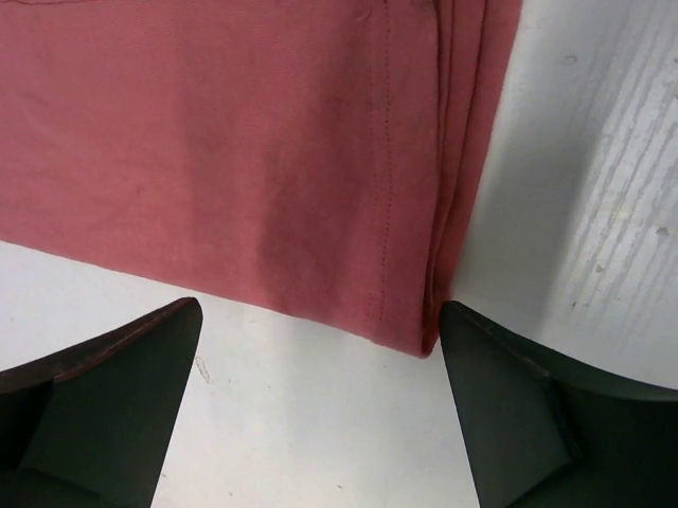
(1) How far are the tips of the gripper jaws from the red cloth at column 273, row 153?
Solution: 6.4 centimeters.
